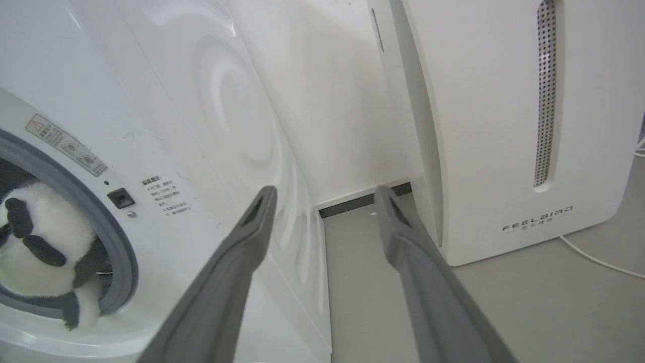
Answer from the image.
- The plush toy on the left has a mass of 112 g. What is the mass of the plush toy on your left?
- The plush toy has a mass of 112 g.
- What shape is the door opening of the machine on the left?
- The opening is round.
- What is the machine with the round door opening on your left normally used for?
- Washing clothes
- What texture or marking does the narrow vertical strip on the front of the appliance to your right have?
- Small perforated holes
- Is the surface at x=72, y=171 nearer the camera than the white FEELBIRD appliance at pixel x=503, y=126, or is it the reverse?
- The surface at x=72, y=171 is the nearer one.
